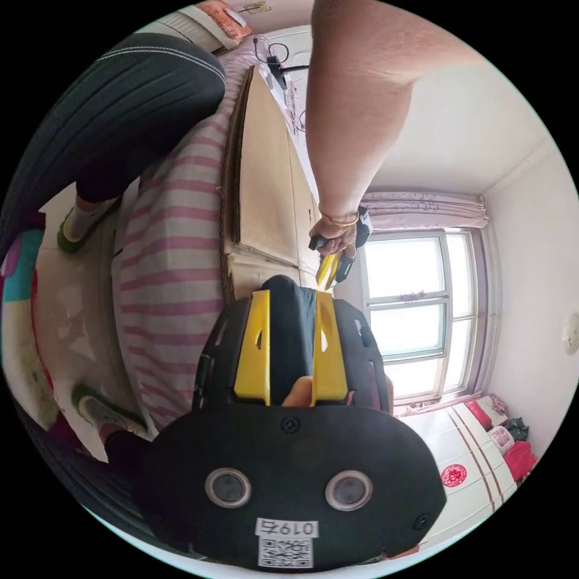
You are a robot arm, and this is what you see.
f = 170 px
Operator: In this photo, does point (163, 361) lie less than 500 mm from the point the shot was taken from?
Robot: yes
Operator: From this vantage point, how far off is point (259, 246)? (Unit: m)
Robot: It's 0.290 m away.
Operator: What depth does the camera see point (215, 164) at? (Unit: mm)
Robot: Point (215, 164) sits about 228 mm away.
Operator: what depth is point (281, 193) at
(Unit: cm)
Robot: It's about 43.5 cm away.
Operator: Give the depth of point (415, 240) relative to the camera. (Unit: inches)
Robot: It's 111.2 in away.
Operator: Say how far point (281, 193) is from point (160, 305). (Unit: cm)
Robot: Around 41.5 cm.
